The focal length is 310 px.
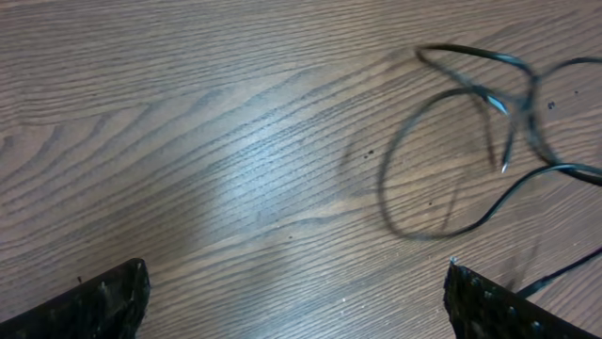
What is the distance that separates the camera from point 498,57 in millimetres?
337

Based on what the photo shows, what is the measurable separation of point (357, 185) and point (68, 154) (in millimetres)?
230

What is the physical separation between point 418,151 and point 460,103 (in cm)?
7.6

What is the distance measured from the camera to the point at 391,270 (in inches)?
11.07

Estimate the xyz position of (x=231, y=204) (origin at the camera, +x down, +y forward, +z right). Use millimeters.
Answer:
(28, 248, -57)

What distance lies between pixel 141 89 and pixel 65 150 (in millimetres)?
69

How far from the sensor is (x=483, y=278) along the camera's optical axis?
3.15 inches

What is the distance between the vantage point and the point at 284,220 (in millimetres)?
258

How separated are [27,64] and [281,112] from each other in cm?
18.8

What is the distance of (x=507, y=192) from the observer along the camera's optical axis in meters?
0.325

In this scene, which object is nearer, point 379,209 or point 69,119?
point 69,119

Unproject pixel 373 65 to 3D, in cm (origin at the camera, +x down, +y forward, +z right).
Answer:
(-10.1, 29.4, 6.9)

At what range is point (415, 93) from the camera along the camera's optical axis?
30.4 cm

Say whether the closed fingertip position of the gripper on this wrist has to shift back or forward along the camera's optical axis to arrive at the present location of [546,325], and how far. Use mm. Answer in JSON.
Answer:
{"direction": "back", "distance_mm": 35}

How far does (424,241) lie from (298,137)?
0.515ft

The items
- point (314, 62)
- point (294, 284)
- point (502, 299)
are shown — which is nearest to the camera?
point (502, 299)

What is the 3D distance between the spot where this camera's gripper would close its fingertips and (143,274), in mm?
48

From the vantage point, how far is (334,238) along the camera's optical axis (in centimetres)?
26.9

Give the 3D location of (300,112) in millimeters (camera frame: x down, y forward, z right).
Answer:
(-50, 270, -1)

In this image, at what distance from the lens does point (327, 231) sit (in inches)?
10.53

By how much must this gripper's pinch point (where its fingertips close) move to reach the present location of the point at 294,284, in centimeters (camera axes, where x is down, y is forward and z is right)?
(6.3, 16.1, -0.5)

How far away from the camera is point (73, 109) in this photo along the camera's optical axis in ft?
0.731

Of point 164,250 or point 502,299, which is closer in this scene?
point 502,299

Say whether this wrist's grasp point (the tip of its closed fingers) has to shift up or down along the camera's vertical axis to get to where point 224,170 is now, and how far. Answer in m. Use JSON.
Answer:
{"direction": "up", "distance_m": 0.033}

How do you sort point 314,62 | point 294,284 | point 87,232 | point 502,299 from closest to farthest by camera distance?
point 502,299, point 87,232, point 294,284, point 314,62

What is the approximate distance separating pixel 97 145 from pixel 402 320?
29.6 centimetres
